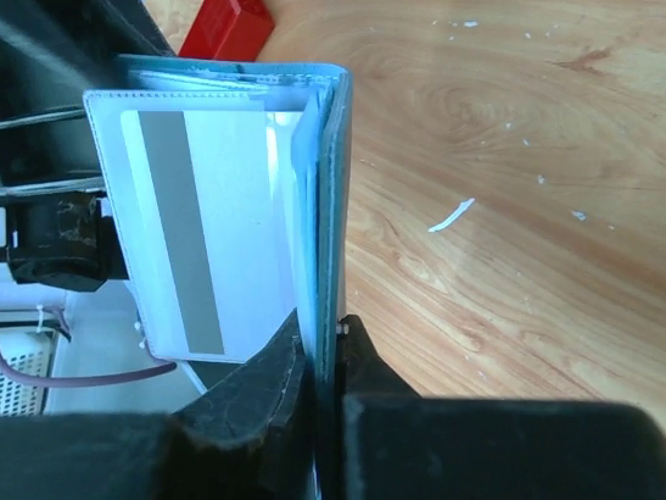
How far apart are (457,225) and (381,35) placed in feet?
0.459

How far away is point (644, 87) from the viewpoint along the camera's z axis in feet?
0.712

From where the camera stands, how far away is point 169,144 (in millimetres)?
153

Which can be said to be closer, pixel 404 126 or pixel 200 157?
pixel 200 157

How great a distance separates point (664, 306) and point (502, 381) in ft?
0.276

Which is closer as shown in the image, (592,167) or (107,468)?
(107,468)

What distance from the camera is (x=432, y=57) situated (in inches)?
12.01

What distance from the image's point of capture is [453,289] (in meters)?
0.285

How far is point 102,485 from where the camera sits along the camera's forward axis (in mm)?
31

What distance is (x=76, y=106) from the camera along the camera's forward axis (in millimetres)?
166

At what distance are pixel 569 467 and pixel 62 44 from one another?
18.1cm

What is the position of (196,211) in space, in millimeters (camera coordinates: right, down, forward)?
(-42, -12, 164)

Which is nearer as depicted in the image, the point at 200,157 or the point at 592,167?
the point at 200,157

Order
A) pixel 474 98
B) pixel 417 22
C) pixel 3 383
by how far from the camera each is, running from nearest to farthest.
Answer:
1. pixel 474 98
2. pixel 417 22
3. pixel 3 383

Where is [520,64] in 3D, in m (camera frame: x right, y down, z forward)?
(0.095, -0.094, 0.262)

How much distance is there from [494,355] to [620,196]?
3.81 inches

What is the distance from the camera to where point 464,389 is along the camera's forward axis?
276mm

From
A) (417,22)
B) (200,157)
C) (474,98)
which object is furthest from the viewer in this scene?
(417,22)

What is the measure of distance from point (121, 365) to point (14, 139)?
0.520 metres

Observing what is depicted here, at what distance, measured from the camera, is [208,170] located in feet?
0.512

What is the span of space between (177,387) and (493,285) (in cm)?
38.0

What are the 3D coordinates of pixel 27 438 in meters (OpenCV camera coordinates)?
(-0.019, 0.012, 0.033)

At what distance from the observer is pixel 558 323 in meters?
0.239
